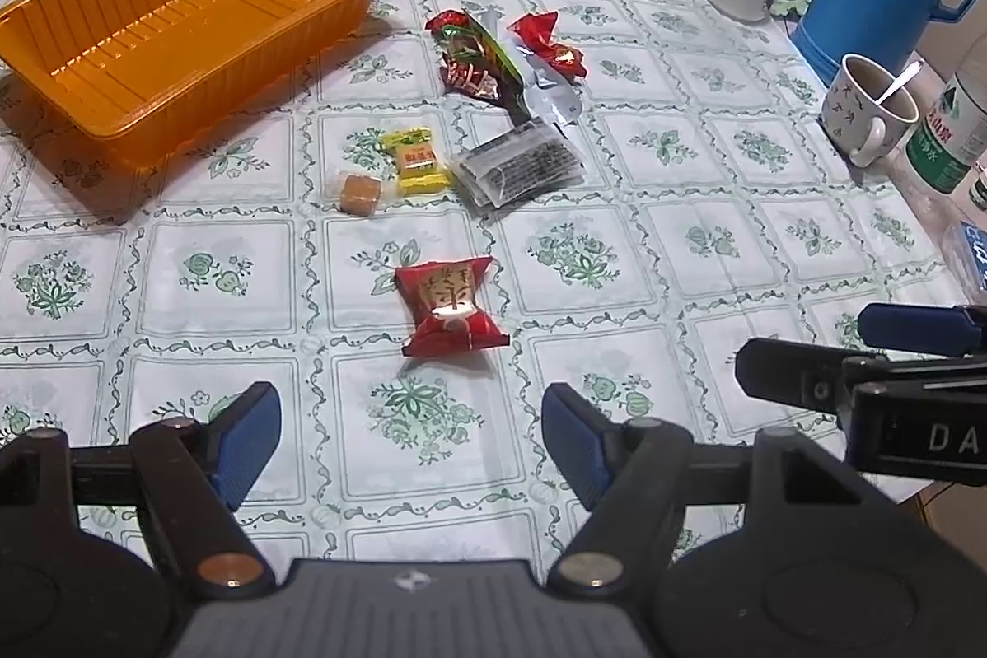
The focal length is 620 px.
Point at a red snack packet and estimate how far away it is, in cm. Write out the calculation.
Position in the image: (438, 293)
Edge pixels: (443, 262), (457, 351)
Apparent size = sqrt((457 - 443)**2 + (351 - 262)**2) = 90 px
Real size ~ 4.5 cm
Distance = focal length * real size / apparent size = 620 * 4.5 / 90 = 31.0 cm
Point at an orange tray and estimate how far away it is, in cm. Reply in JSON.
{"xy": [169, 30], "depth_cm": 45.4}
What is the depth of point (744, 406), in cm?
29.6
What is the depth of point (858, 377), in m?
0.13
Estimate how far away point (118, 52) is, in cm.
43.3
